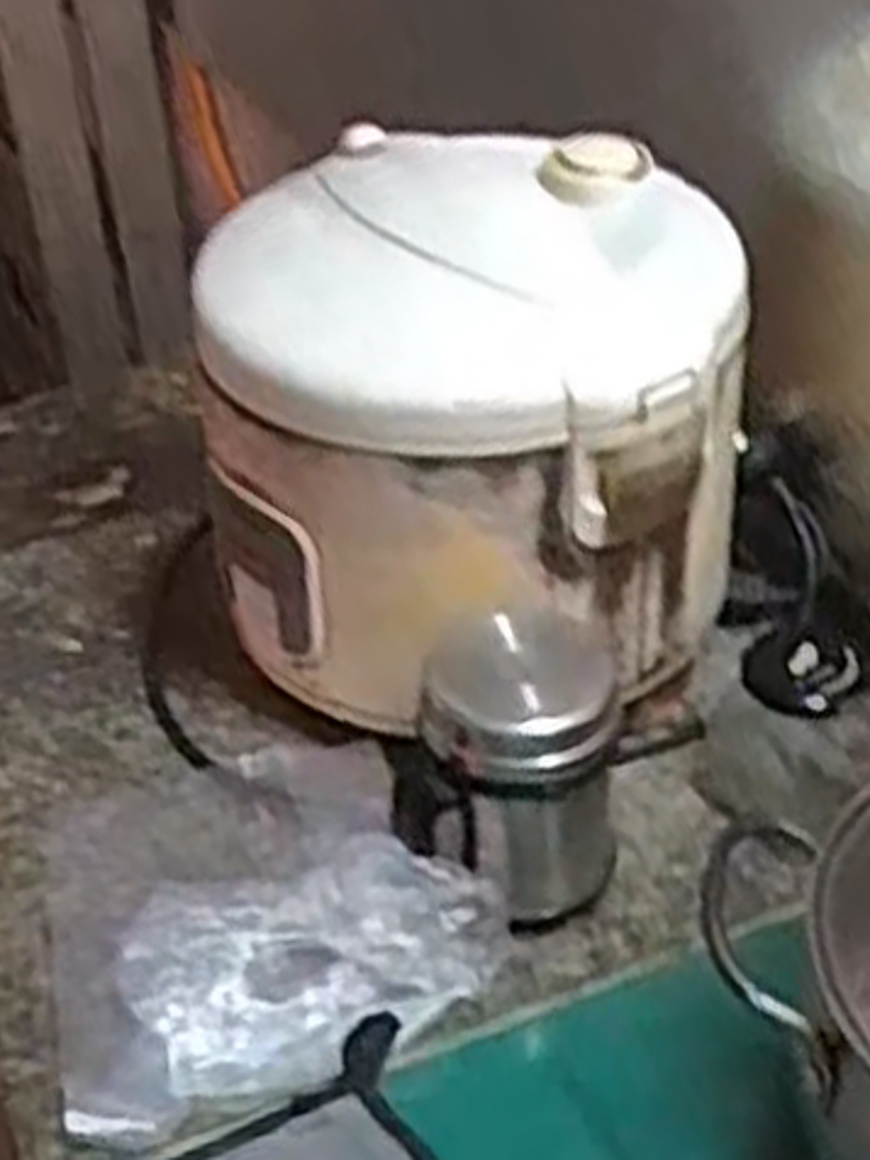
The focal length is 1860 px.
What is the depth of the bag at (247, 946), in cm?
83.0
